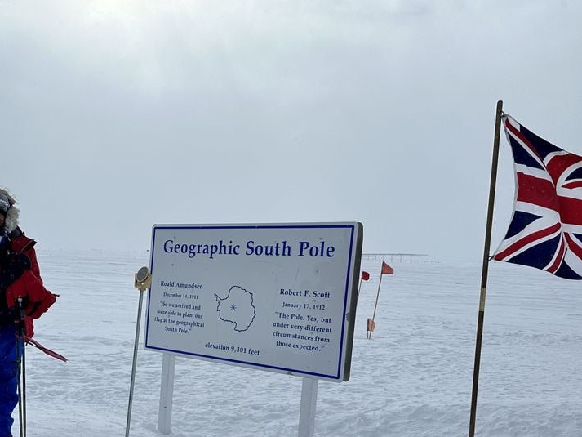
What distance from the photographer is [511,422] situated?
6.15 m

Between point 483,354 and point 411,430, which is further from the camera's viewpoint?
point 483,354

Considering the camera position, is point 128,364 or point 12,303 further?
point 128,364

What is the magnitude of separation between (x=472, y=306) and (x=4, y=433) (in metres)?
20.6

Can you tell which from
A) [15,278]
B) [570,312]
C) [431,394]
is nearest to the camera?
[15,278]

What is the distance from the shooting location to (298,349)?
4.48 metres

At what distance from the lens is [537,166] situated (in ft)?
14.5

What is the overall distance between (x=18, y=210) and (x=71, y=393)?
364 cm

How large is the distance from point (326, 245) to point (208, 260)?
1208mm

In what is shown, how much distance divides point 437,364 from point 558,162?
6202 millimetres

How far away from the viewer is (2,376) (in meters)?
3.89

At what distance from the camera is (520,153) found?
14.5ft

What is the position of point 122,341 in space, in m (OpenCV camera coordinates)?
(-3.28, 2.39, 10.80)

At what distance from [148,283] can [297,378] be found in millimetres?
3999

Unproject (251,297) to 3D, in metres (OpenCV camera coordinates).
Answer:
(-0.33, 0.67, 4.77)

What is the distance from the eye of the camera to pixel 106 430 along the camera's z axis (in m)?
5.08

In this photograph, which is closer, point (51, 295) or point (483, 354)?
point (51, 295)

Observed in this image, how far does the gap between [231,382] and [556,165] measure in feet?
16.7

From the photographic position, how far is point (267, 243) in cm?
478

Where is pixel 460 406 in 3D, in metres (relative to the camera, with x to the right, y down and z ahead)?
(1.98, 2.20, 6.68)

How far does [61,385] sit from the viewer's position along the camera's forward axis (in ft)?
23.2

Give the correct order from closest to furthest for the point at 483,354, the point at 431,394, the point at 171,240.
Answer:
1. the point at 171,240
2. the point at 431,394
3. the point at 483,354

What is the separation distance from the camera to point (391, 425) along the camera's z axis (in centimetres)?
617
